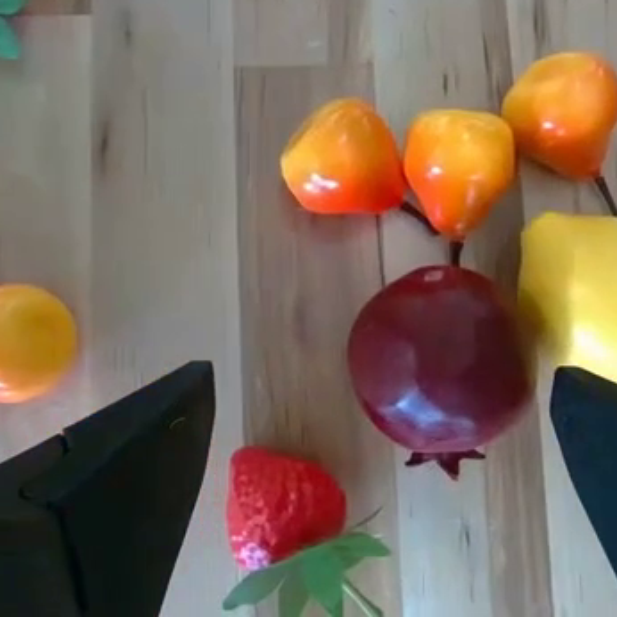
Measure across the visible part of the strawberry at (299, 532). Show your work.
Real size ≈ 3.6 cm
Opposite edges: (228, 530), (369, 535)
Apparent size = √((369 − 228)² + (535 − 530)²) = 141 px
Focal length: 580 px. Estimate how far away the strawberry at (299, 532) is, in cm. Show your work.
Distance from the camera = focal length × real size ÷ apparent size = 580 × 3.6 ÷ 141 = 14.8 cm
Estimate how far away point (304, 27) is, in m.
0.183
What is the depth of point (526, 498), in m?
0.170
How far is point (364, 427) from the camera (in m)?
0.170
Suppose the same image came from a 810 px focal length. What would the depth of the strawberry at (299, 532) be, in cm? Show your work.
Distance from the camera = focal length × real size ÷ apparent size = 810 × 3.6 ÷ 141 = 20.7 cm
